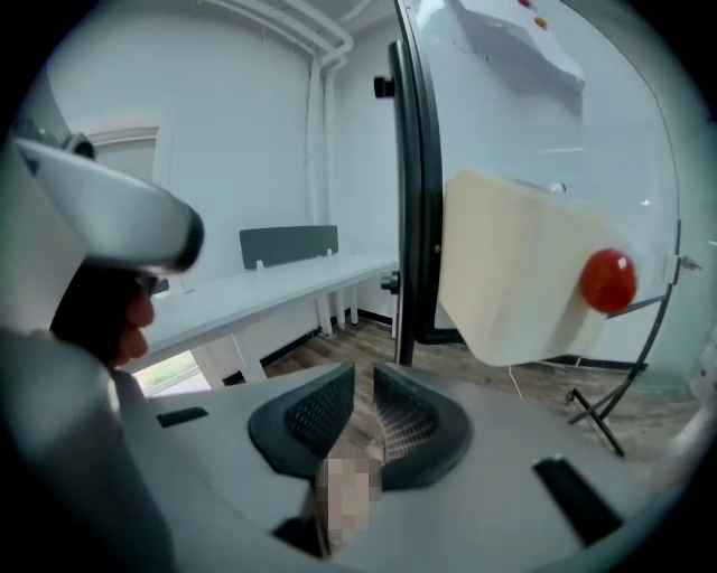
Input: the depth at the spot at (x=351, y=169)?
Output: 136.7 cm
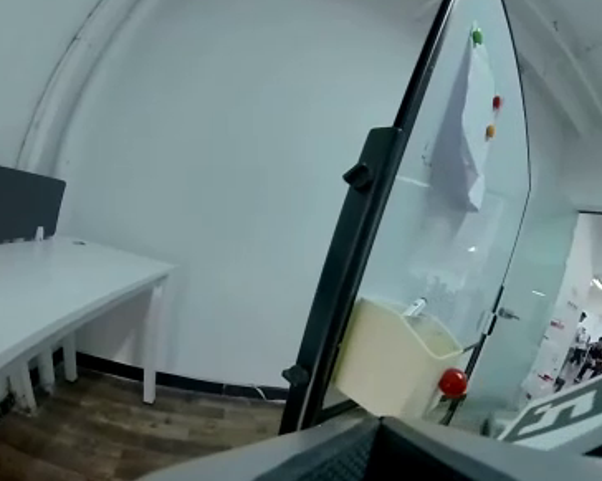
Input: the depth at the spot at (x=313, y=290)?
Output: 148.9 cm
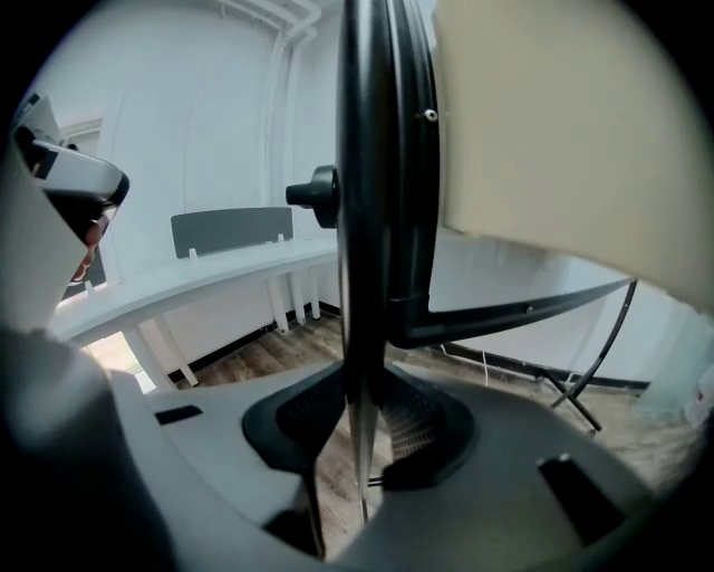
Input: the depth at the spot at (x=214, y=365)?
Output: 94.5 cm
